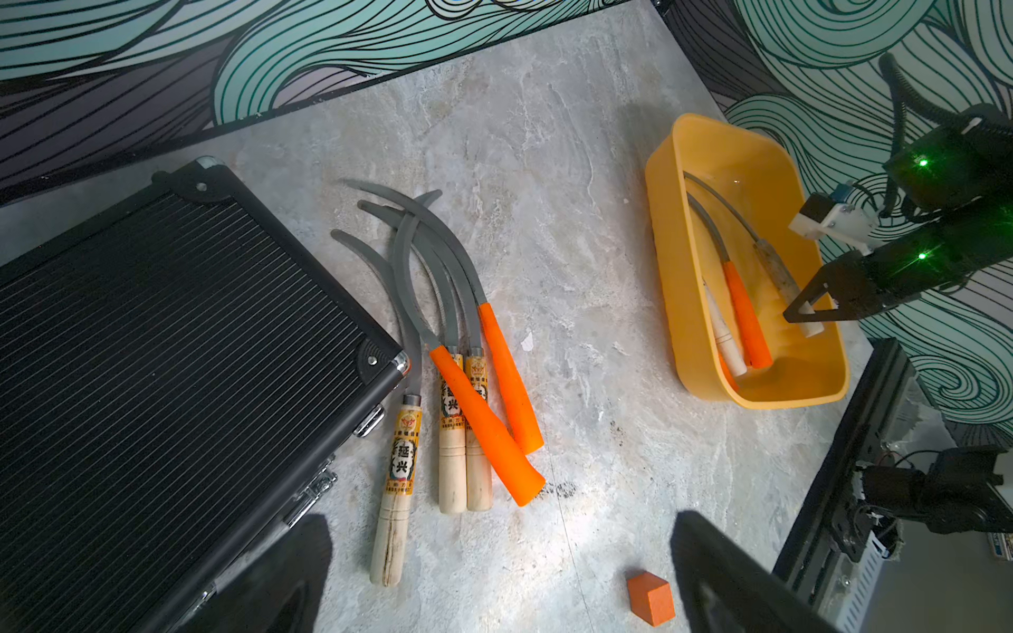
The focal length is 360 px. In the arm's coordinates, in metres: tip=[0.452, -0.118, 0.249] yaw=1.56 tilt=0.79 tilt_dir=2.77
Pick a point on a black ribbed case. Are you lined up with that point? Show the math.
Black ribbed case: pixel (164, 356)
Where the gripper would land if it went straight down: (412, 457)
Error right in the picture ≈ -0.159 m
Error up in the picture ≈ 0.063 m
Picture right, in the arm's axes = (cos(yaw), sin(yaw)) = (cos(1.56), sin(1.56)) = (0.011, 1.000)
Picture up, in the arm's axes = (-sin(yaw), cos(yaw)) = (-1.000, 0.011)
Move = error right × picture right + error up × picture up = -0.159 × (0.011, 1.000) + 0.063 × (-1.000, 0.011) = (-0.065, -0.158) m
New position = tip + move = (0.452, -0.118) + (-0.065, -0.158) = (0.387, -0.276) m
Length of the move = √((-0.065)² + (-0.158)²) = 0.171 m
Lined up (within 0.02 m)? 0.171 ≥ 0.02, so no
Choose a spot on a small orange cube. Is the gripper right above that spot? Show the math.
Small orange cube: pixel (649, 597)
Where the gripper would land if it went straight down: (412, 457)
Error right in the picture ≈ 0.229 m
Error up in the picture ≈ -0.127 m
Picture right, in the arm's axes = (cos(yaw), sin(yaw)) = (cos(1.56), sin(1.56)) = (0.011, 1.000)
Picture up, in the arm's axes = (-sin(yaw), cos(yaw)) = (-1.000, 0.011)
Move = error right × picture right + error up × picture up = 0.229 × (0.011, 1.000) + (-0.127) × (-1.000, 0.011) = (0.130, 0.228) m
New position = tip + move = (0.452, -0.118) + (0.130, 0.228) = (0.582, 0.110) m
Length of the move = √(0.130² + 0.228²) = 0.262 m
Lined up (within 0.02 m)? 0.262 ≥ 0.02, so no
